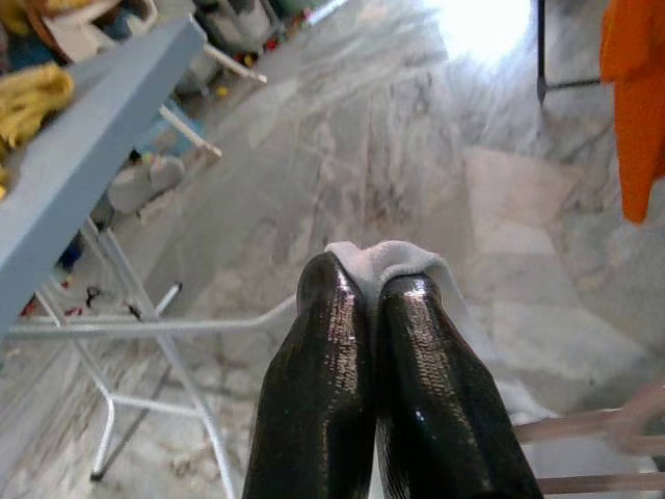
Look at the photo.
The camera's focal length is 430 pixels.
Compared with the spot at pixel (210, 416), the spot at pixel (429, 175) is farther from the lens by 0.336 m.
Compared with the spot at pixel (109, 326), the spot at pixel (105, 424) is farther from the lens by 0.440 m.
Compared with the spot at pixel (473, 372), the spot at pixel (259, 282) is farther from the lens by 1.182 m.
